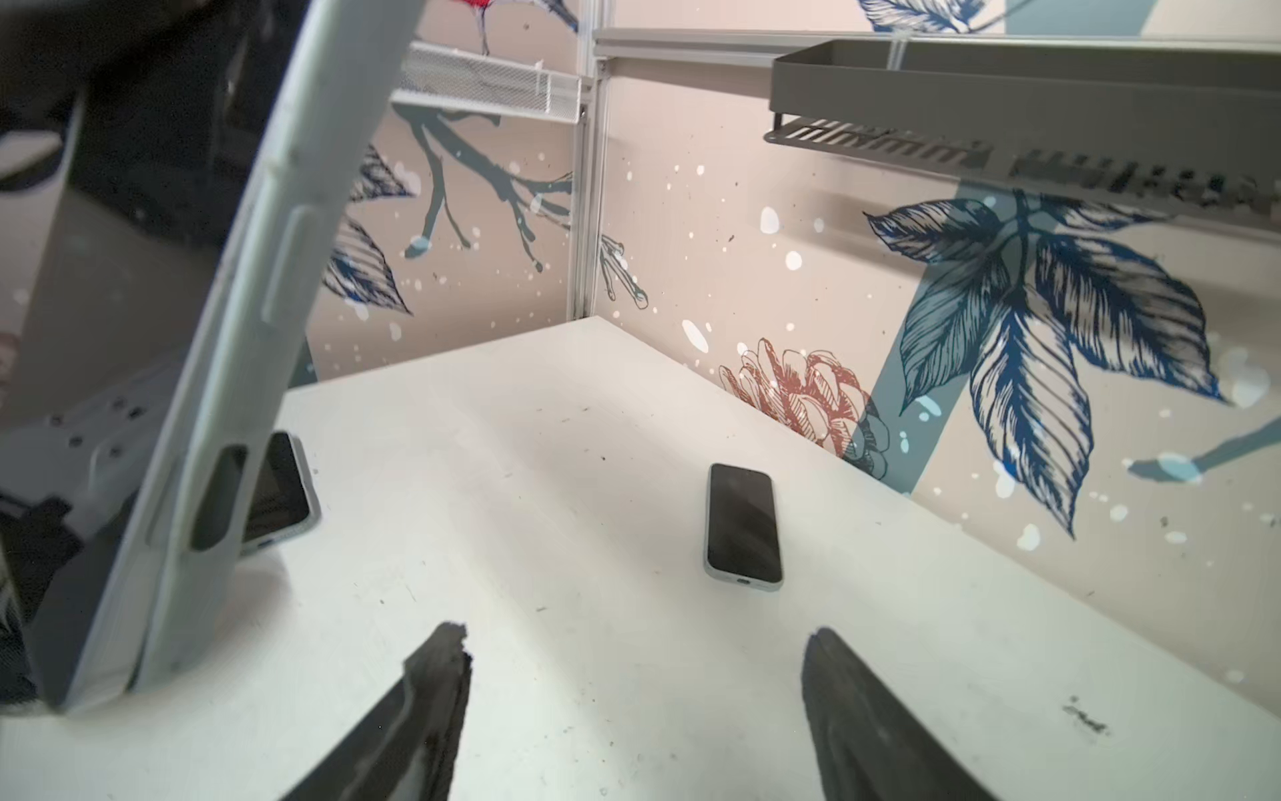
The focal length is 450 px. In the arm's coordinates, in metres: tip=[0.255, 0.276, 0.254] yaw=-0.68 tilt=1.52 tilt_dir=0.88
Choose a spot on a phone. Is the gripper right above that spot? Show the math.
Phone: at (740, 555)
Where the gripper would land: below the picture
Gap right in the picture ≈ 0.134 m
Gap up in the picture ≈ 0.240 m
Picture right, in the arm's axes = (cos(yaw), sin(yaw)) = (cos(-0.68), sin(-0.68)) = (0.778, -0.629)
Picture up, in the arm's axes = (-sin(yaw), cos(yaw)) = (0.629, 0.778)
Move = gap right × picture right + gap up × picture up = 0.134 × (0.778, -0.629) + 0.240 × (0.629, 0.778) = (0.255, 0.102) m
Goal = tip + move = (0.255, 0.276) + (0.255, 0.102) = (0.510, 0.378) m
Length of the move = √(0.255² + 0.102²) = 0.275 m
Lined up (within 0.02 m)? 0.275 ≥ 0.02, so no
